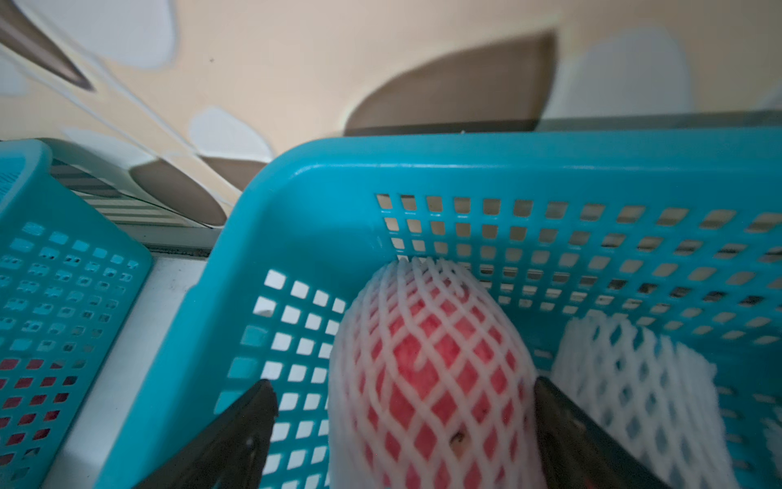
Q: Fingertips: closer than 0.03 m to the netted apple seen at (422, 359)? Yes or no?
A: Yes.
